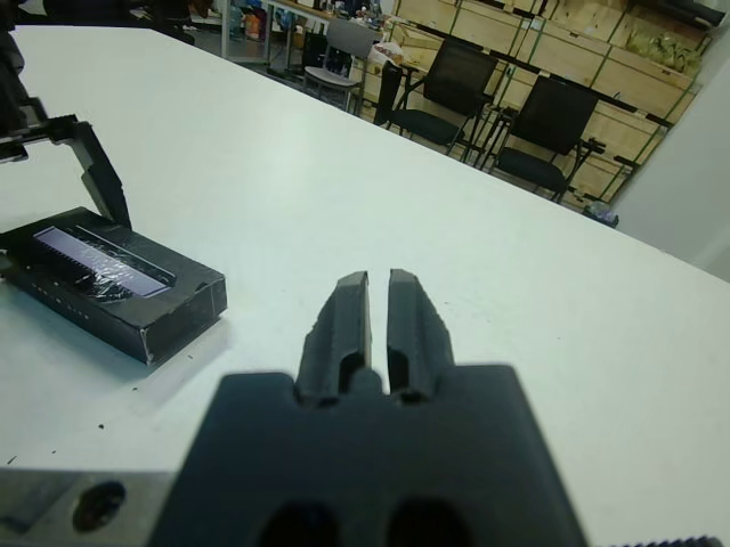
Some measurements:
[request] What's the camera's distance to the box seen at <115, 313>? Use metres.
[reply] 0.16 meters
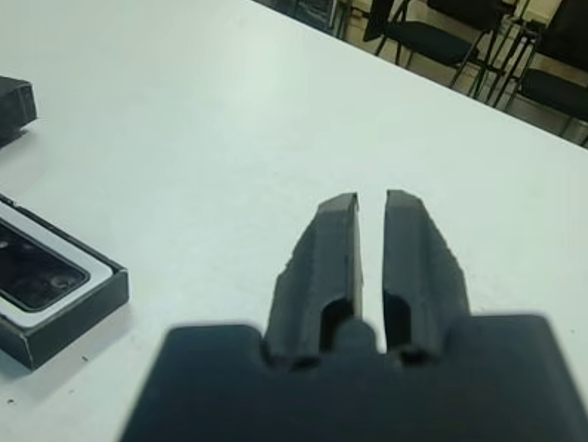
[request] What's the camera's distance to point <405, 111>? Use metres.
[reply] 0.52 meters
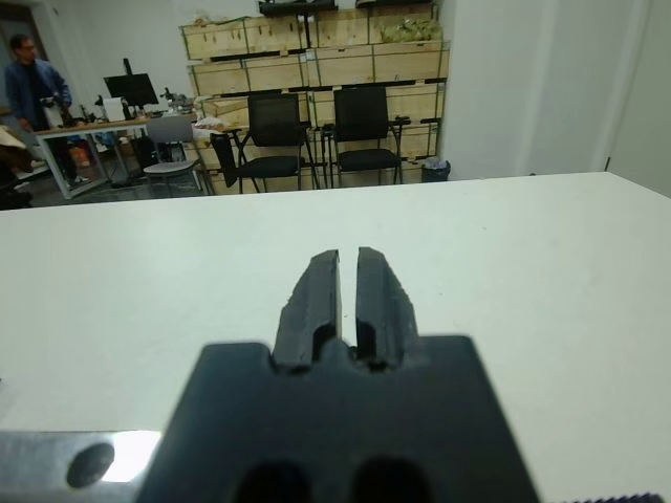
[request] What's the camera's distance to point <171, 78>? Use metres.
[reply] 3.80 meters
